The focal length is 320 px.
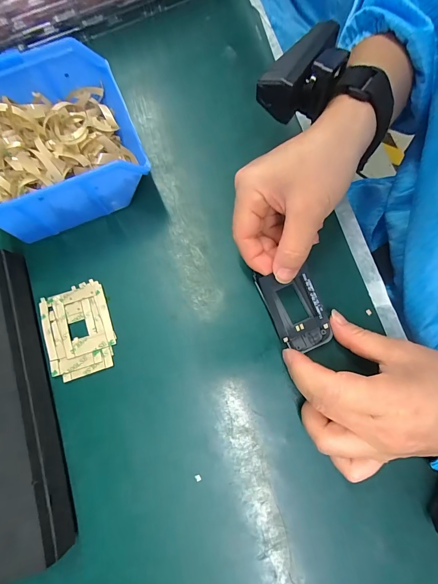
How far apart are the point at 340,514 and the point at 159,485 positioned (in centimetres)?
12.9

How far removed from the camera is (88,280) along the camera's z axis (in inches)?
10.32

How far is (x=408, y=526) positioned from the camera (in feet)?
0.72

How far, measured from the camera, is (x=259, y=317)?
10.19 inches

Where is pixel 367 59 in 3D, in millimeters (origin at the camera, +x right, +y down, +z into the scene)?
(110, -172, 235)

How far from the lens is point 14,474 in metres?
0.20

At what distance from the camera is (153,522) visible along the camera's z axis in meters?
0.23

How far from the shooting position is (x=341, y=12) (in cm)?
58.4

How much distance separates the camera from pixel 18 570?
187 millimetres

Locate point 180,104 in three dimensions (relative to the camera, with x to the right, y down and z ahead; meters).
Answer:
(-0.038, -0.185, 0.312)

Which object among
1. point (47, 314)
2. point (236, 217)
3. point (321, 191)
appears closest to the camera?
point (321, 191)

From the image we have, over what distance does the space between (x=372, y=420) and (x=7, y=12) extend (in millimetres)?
427

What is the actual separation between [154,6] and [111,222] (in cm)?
24.4

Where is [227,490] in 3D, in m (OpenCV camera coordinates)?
(0.006, 0.143, 0.228)

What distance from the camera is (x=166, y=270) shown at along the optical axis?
0.27m

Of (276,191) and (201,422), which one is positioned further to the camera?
(201,422)

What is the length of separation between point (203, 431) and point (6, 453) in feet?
0.43

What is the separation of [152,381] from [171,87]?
28.7cm

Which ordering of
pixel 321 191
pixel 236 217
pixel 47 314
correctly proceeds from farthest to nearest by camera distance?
pixel 47 314, pixel 236 217, pixel 321 191

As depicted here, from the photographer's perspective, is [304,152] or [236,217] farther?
[236,217]

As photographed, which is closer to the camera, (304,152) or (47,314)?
(304,152)

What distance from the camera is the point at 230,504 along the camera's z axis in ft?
0.74

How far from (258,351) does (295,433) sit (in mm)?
65
